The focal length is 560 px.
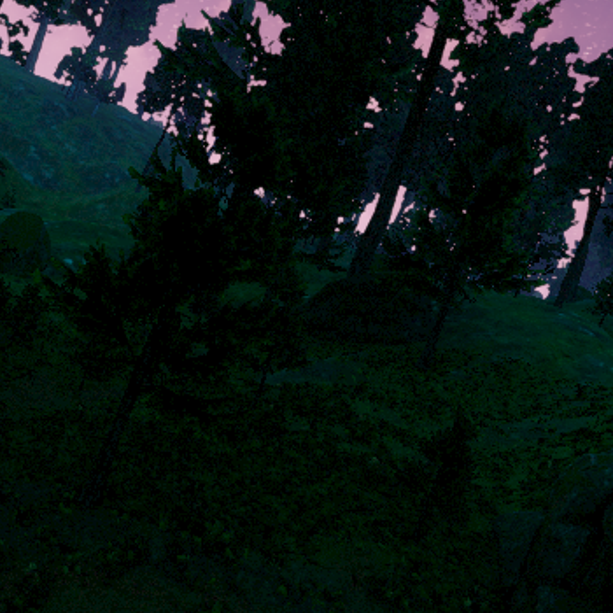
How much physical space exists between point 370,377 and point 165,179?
2066 cm

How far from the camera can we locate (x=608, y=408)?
91.6 feet

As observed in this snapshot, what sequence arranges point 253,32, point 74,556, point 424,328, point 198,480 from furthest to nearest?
point 253,32, point 424,328, point 198,480, point 74,556

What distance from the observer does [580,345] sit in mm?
42281

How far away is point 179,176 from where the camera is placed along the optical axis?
50.1ft

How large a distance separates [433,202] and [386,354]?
10.2 metres

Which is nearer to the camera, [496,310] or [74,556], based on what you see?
[74,556]

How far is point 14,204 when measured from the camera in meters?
64.3

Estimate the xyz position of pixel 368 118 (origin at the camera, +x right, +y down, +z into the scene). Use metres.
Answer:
(7.48, -23.31, 67.72)

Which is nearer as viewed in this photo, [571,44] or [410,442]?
[410,442]

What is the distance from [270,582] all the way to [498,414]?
2044 centimetres

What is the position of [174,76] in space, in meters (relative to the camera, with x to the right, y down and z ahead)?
(-18.05, -31.45, 72.68)

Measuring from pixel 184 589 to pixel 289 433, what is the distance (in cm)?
1009

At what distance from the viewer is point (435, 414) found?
2795 centimetres

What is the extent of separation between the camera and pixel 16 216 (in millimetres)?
42416

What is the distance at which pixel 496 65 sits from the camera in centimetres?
6593

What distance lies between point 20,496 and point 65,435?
16.8 ft

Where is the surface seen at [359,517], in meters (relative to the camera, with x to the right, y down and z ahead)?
(1.41, 5.75, 16.19)

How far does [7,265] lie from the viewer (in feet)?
131

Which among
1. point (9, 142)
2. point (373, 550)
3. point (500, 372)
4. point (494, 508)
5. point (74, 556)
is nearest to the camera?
point (74, 556)

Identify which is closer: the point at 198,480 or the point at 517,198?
the point at 198,480

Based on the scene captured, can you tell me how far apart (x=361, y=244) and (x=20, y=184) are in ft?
156

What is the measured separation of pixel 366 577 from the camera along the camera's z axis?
14142mm
